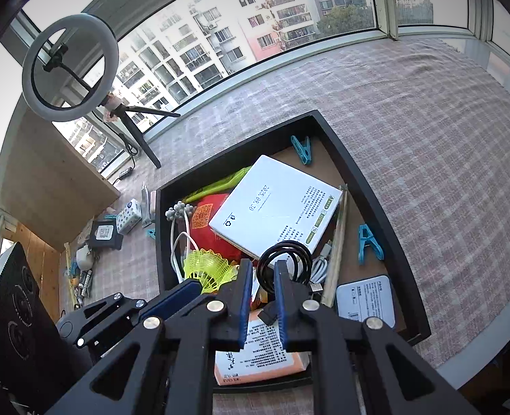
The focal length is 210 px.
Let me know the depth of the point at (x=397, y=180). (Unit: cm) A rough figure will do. 25 centimetres
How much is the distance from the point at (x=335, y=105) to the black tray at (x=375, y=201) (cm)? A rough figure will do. 24 centimetres
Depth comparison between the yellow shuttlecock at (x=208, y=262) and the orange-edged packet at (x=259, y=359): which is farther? the yellow shuttlecock
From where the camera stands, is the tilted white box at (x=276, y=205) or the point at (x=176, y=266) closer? the tilted white box at (x=276, y=205)
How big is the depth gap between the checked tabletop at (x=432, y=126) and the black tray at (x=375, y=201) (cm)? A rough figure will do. 4 centimetres
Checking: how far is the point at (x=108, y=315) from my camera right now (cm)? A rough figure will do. 11 centimetres
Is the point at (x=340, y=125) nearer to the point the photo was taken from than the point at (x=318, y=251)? nope
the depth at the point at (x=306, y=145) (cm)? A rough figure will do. 32 centimetres
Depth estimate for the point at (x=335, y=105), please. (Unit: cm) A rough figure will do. 35 centimetres
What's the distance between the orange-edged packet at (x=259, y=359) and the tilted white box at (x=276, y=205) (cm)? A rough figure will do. 18 centimetres
